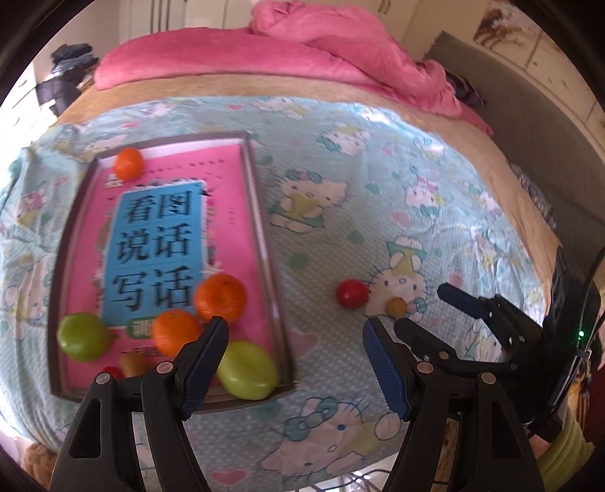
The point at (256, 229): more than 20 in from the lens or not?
Nope.
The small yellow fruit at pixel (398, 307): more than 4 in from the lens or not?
Yep.
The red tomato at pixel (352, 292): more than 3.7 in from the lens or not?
Yep.
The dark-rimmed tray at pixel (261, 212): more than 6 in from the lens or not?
Yep.
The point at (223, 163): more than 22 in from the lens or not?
Nope.
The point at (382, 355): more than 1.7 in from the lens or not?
Yep.
